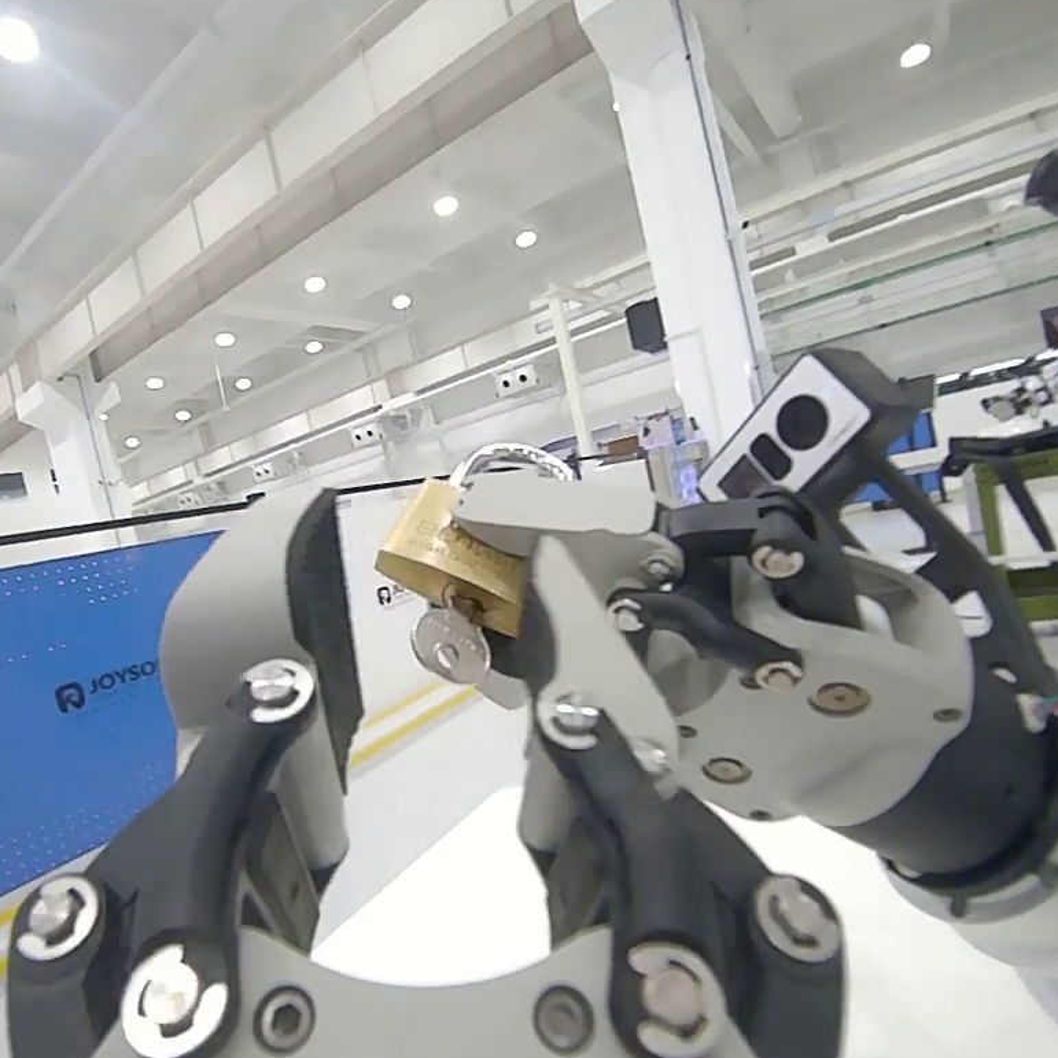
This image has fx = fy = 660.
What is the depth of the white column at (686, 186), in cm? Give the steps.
Actual size ≈ 85.4 cm
Endpoints: (635, 200), (729, 175)
Size in the image = sqrt((729 - 635)^2 + (200 - 175)^2) = 97 px
Depth = focal length * actual size / size in the image = 660 * 85.4 / 97 = 581.1 cm
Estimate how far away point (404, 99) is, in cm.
675.2
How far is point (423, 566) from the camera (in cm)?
15.8
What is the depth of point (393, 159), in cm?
765.9
